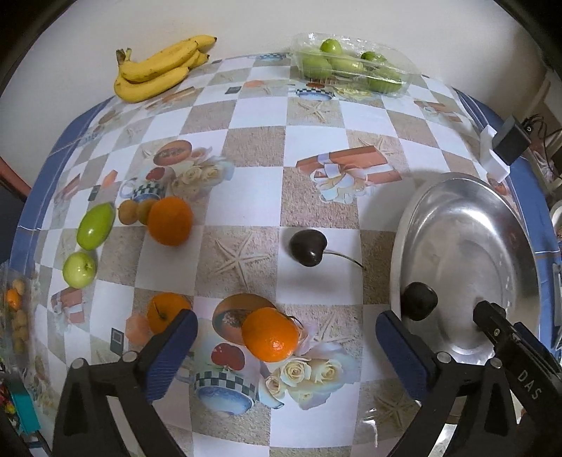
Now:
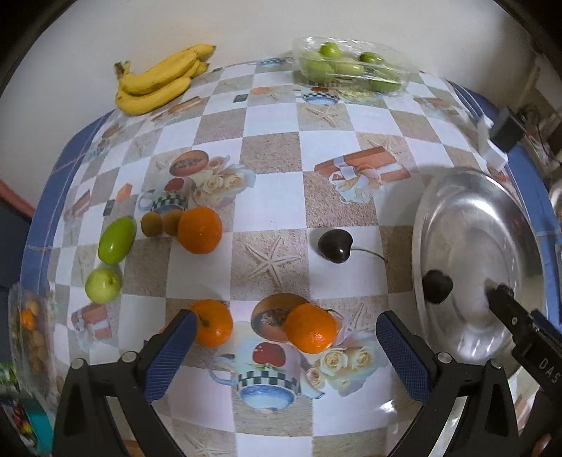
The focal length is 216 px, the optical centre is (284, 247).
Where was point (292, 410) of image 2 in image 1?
[249, 417]
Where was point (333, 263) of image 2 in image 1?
[303, 265]
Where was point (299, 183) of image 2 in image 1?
[277, 179]
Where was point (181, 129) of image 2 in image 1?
[170, 118]
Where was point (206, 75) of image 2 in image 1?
[205, 66]
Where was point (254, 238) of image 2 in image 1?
[224, 233]
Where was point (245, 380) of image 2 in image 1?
[202, 379]
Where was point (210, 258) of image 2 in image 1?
[179, 250]
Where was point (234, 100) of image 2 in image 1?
[226, 92]
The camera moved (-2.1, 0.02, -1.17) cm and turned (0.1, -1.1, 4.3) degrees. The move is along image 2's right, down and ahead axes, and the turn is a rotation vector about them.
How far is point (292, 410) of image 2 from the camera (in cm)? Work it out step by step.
Match in image 1: (249, 417)
Lens distortion: too large to triangulate
Estimated depth ≈ 13.9 cm
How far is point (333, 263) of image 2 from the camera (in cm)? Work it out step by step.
Match in image 1: (303, 265)
Lens distortion: small
Corrected for the turn = (303, 265) rotated by (-0.1, 1.1, -4.3) degrees = (308, 264)
Shift in x = 308 - 333 = -25 px
Pixels from centre = 308 - 284 = 24 px
Depth = (focal length * move right - pixels from centre * move ahead) / shift = (216 * (-2.1) - 24 * (-1.17)) / (-25) = (-453.6 - (-28.08)) / (-25) = -425.52 / (-25) = 17.0 cm
